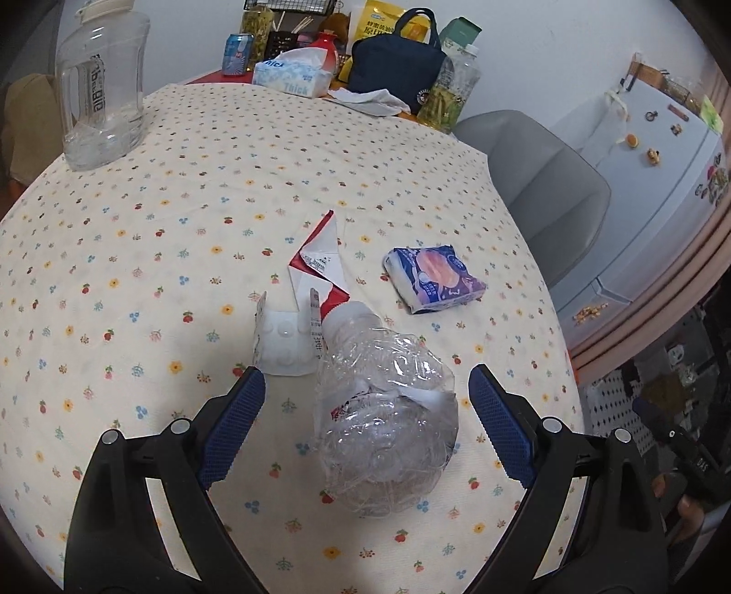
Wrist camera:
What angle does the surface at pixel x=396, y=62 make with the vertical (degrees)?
9 deg
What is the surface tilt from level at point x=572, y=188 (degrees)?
67 deg
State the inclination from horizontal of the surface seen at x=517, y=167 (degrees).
68 deg
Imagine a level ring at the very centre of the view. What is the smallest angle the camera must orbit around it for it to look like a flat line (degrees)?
50 deg
